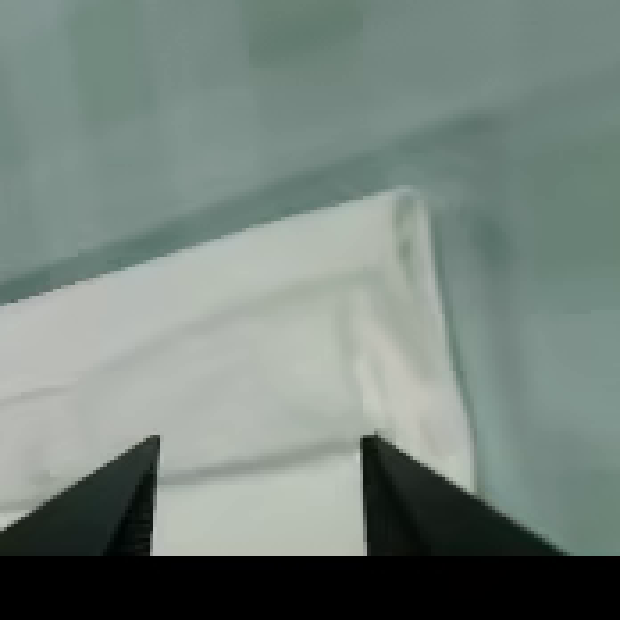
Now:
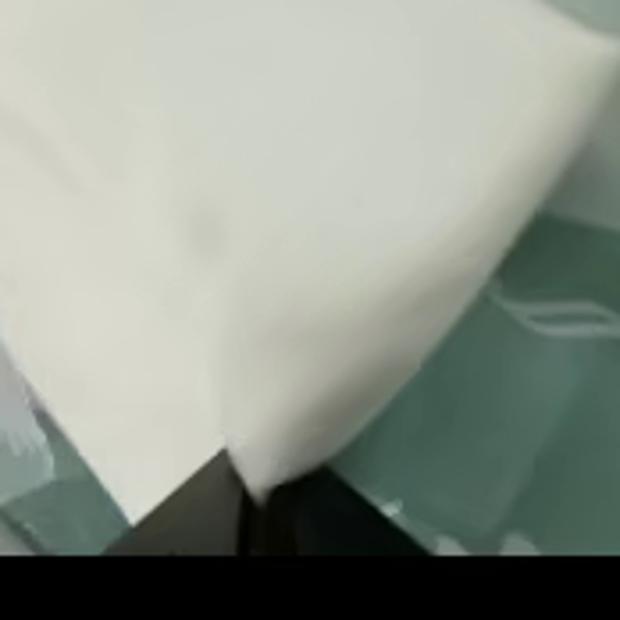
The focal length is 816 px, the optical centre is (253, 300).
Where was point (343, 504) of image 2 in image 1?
on the gripper
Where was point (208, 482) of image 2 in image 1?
on the gripper
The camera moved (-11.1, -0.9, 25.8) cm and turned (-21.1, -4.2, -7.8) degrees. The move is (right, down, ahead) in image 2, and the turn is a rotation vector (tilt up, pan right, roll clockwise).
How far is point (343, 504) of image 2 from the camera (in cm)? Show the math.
Same point in image 1: it moves with the camera, so can't triangulate
Depth by eye ≈ 15.0 cm
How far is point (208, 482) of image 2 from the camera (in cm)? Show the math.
Same point in image 1: it moves with the camera, so can't triangulate
Depth by eye ≈ 16.1 cm
